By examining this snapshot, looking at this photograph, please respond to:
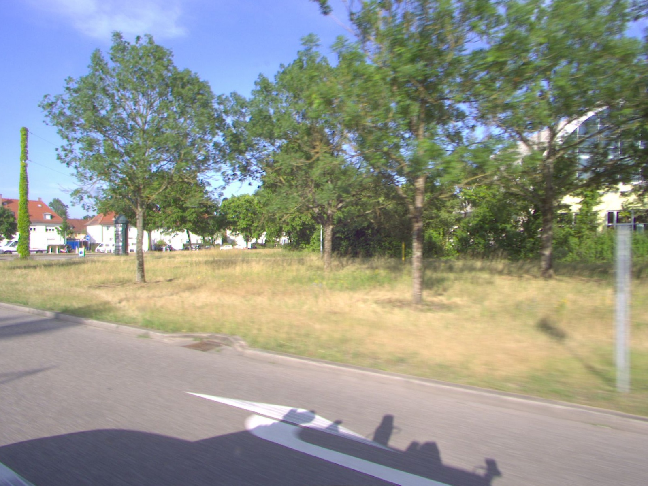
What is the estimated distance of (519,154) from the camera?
8.44 meters

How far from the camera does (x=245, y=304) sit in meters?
9.95

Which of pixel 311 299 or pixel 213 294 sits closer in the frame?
pixel 311 299

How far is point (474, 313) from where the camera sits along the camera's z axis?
8.62m

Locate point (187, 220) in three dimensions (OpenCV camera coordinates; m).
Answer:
(-18.31, -2.90, 54.40)

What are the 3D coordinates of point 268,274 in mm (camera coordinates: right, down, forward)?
(-2247, 1244, 16403)

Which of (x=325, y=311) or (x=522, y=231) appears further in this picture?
(x=522, y=231)

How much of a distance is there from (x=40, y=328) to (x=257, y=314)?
4114 mm

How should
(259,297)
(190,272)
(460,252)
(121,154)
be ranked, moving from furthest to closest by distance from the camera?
1. (460,252)
2. (190,272)
3. (121,154)
4. (259,297)

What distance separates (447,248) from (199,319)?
25072mm

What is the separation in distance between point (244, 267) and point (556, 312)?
14410 millimetres

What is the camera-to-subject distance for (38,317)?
9169mm

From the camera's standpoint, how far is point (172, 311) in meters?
9.20

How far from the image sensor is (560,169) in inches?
645

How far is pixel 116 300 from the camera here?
11.4m

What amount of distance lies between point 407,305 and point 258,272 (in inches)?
345

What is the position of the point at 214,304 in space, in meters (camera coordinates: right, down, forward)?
(-2.76, 1.51, 10.18)

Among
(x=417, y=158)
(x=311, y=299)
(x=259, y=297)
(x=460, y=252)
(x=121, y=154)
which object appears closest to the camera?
(x=417, y=158)

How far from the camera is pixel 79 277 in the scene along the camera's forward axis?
19.7 metres

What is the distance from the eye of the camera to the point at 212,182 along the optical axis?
59.8 ft

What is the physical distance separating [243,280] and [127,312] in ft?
22.0

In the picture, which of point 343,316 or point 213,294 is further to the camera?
point 213,294

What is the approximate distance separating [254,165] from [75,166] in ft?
25.7
